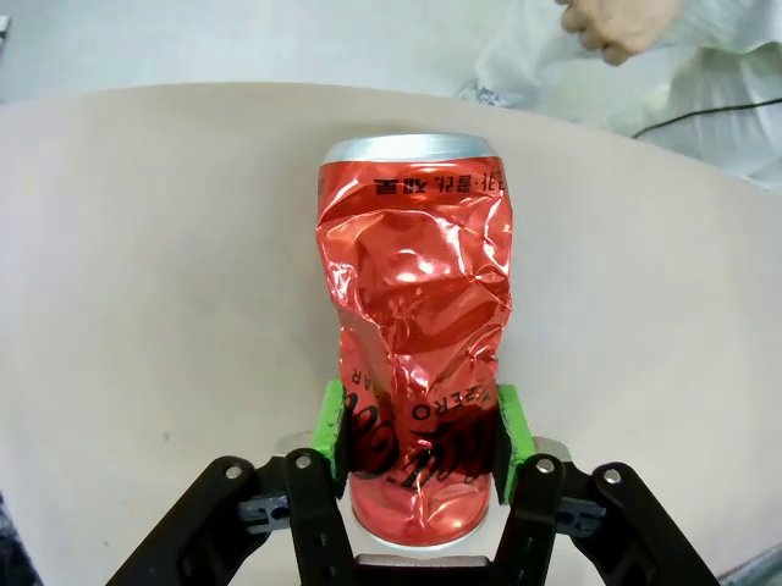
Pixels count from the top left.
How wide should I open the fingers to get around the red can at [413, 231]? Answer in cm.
That'd be about 4.7 centimetres.

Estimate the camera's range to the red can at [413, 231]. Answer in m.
That's 0.118 metres.

